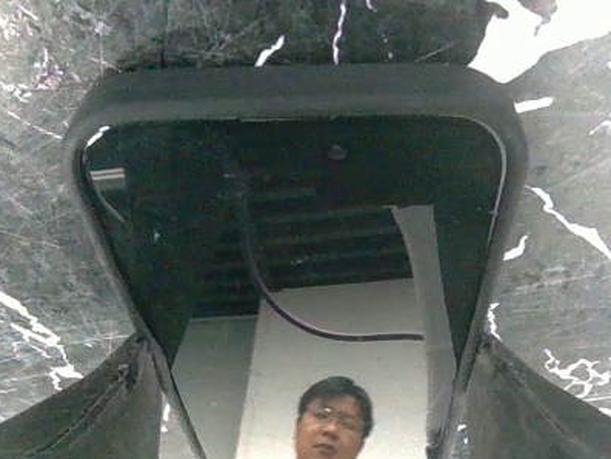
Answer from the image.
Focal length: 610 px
distance camera to the point at <564, 51>: 9.4 cm
distance camera to the point at <505, 94>: 9.4 cm
distance camera to the point at <462, 273>: 11.3 cm
distance camera to the point at <596, 127>: 10.4 cm
distance camera to the point at <0, 299>: 14.1 cm
distance camera to the point at <313, 455>: 17.0 cm
the point at <240, 385> depth: 14.4 cm
